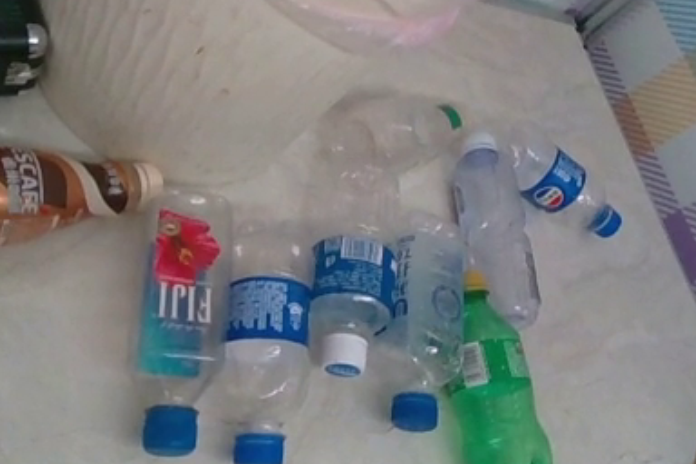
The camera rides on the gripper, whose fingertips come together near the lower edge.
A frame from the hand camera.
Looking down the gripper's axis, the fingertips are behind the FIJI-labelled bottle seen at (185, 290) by 29.2 centimetres.
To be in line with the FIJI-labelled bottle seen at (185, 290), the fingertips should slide 8.7 centimetres to the left.
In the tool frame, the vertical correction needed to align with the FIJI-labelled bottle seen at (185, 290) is 16.9 centimetres down.
